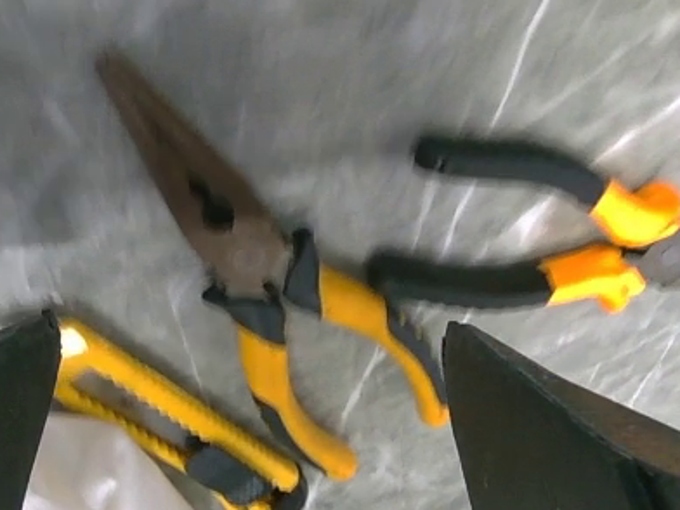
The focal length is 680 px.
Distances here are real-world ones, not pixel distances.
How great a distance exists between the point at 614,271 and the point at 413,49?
102 mm

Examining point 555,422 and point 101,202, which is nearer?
point 555,422

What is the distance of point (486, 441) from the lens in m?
0.123

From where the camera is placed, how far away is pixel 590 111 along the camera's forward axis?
0.201 meters

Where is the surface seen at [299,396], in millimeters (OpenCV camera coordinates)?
(-14, 47, 227)

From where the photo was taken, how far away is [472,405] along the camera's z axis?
132 mm

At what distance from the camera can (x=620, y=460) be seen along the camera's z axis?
0.258ft

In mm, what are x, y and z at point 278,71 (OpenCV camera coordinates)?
(-15, -44, 161)

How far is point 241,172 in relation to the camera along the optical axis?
17.3 cm

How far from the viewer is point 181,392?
19.9cm

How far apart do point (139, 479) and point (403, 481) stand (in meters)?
0.122

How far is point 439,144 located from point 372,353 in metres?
0.077

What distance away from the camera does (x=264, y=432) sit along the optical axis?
0.754 ft

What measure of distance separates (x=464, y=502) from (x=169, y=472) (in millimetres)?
139

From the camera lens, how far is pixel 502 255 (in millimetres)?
222

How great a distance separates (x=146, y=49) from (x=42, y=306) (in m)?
0.074

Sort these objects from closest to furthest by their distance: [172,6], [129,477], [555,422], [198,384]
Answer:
[555,422] → [172,6] → [129,477] → [198,384]

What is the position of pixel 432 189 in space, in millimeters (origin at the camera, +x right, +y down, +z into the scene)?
(26, -19, 198)

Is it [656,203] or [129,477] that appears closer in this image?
[129,477]

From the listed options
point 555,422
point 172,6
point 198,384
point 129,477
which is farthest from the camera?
point 198,384

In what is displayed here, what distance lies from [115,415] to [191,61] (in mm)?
105

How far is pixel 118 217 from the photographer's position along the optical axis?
6.59 inches
